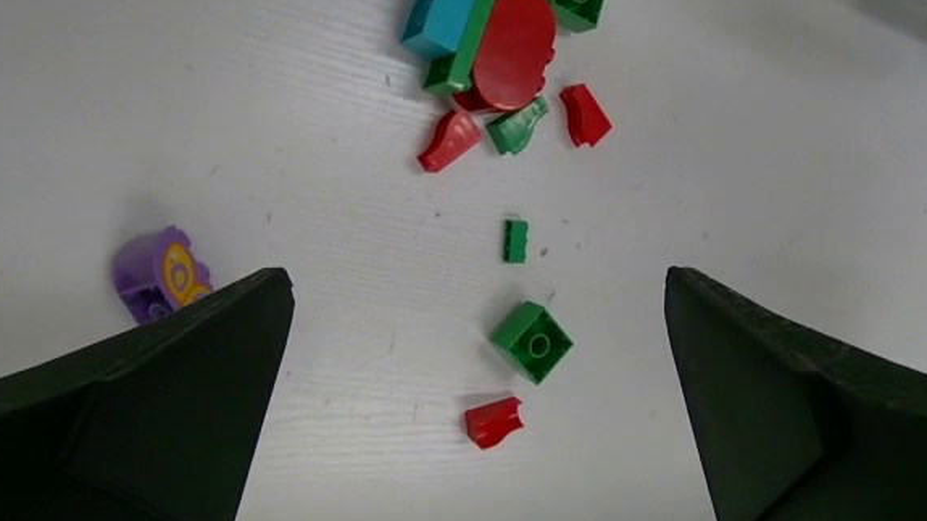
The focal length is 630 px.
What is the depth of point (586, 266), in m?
0.384
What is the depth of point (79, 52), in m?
0.255
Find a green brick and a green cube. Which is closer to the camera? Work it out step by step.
Green brick: pixel (448, 78), depth ≈ 30.1 cm
Green cube: pixel (531, 339), depth ≈ 34.4 cm
Comparison: 30.1 < 34.4
Closer to the camera: green brick
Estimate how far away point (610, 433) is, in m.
0.403
